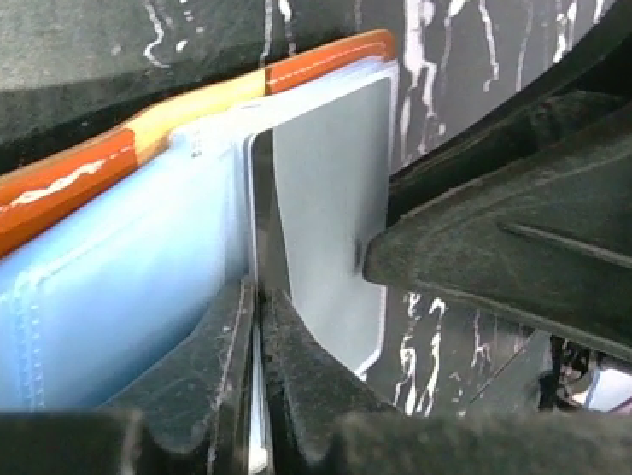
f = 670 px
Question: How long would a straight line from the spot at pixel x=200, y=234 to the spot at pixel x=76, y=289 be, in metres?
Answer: 0.031 meters

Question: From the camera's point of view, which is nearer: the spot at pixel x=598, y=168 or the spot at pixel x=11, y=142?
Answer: The spot at pixel x=11, y=142

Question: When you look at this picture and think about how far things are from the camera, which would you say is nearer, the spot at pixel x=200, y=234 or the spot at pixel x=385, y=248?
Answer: The spot at pixel x=200, y=234

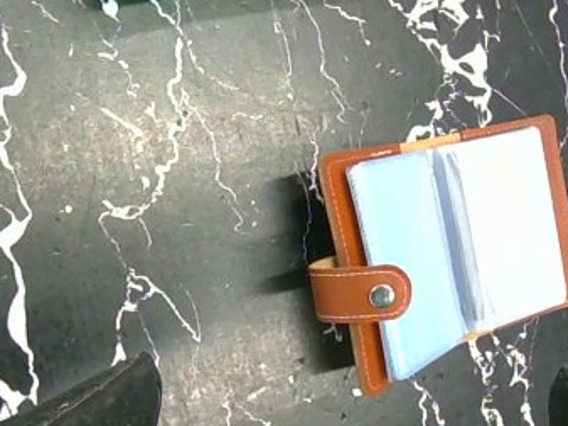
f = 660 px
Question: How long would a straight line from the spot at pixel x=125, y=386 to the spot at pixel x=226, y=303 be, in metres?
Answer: 0.159 meters

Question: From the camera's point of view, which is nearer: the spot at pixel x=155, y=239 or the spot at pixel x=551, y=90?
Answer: The spot at pixel x=155, y=239

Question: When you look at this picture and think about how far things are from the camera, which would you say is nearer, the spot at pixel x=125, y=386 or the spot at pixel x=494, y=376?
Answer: The spot at pixel x=125, y=386

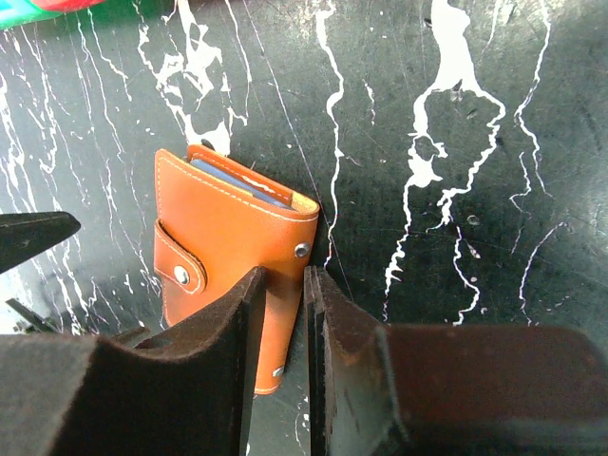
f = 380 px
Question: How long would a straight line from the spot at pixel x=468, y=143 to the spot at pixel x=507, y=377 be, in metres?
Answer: 0.085 meters

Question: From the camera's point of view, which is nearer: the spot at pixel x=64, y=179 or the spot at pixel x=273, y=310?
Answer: The spot at pixel x=273, y=310

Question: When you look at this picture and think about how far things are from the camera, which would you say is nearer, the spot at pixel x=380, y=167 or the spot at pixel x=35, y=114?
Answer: The spot at pixel x=380, y=167

